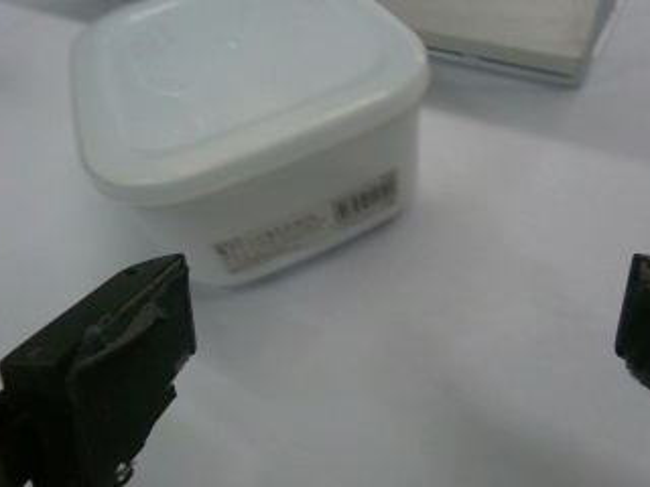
(1) How far into the scene is the point at (291, 313), counting from the camera in millimeters? Number only.
Solution: 165
(2) Along the viewing direction, how far away is the point at (500, 435) in millimeters? Number only.
Solution: 126
(3) how far the point at (330, 386) from the point at (500, 435)
Use millimeters. Number only.
Solution: 55
(4) Quick one: depth of the point at (492, 396) in millimeters? Number only.
Solution: 133
